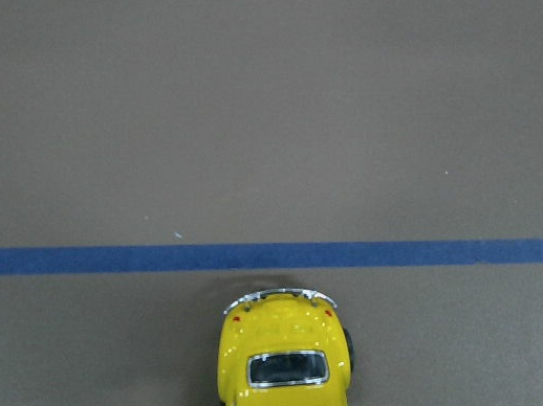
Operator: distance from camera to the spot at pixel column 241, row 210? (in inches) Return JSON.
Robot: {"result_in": 7.4}
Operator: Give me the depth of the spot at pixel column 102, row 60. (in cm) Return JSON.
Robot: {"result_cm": 19.2}
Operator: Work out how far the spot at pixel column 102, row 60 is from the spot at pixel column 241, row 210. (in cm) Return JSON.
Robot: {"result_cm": 8.0}
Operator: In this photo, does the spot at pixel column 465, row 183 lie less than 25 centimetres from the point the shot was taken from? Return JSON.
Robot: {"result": true}
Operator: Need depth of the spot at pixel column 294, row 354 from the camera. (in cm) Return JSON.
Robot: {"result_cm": 14.9}
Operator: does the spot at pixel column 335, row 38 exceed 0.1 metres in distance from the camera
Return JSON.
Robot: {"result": true}
